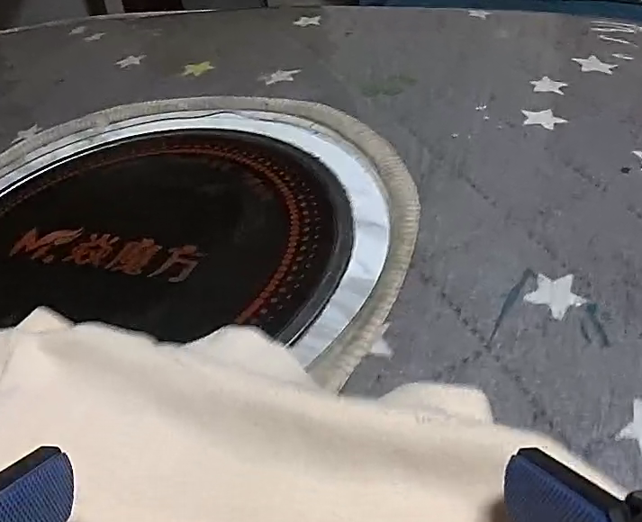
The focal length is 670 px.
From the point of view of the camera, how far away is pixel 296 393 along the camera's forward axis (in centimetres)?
19.0

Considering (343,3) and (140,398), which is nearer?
(140,398)

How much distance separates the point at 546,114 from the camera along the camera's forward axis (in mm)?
352

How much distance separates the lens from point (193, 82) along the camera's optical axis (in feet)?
1.48

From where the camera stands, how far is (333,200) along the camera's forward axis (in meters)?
0.32

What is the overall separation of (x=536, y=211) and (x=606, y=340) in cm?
8.1

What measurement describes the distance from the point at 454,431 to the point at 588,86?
0.28 meters

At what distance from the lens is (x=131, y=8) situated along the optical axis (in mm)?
2483

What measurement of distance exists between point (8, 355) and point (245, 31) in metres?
0.38

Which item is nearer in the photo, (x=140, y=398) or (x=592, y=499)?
(x=592, y=499)

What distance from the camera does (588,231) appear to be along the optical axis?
26.8 centimetres

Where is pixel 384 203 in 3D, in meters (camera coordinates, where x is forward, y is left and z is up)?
(0.308, -0.029, 0.026)

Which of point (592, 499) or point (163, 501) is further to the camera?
point (163, 501)

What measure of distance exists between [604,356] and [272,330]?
0.405 ft

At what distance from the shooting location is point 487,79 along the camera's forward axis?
15.50 inches

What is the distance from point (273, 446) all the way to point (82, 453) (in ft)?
0.19

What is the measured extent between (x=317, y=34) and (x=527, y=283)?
316 millimetres

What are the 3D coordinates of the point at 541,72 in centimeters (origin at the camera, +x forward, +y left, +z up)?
(39.7, -14.0, 12.0)

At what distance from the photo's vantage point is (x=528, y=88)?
1.247ft

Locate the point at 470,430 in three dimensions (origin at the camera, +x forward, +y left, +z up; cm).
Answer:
(17.1, -4.0, -4.5)

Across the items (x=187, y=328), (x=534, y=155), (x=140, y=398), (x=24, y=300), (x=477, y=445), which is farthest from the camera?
(x=534, y=155)

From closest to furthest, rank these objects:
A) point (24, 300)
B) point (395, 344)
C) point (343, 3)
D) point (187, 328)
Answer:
point (395, 344)
point (187, 328)
point (24, 300)
point (343, 3)

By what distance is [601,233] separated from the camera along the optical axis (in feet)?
0.87
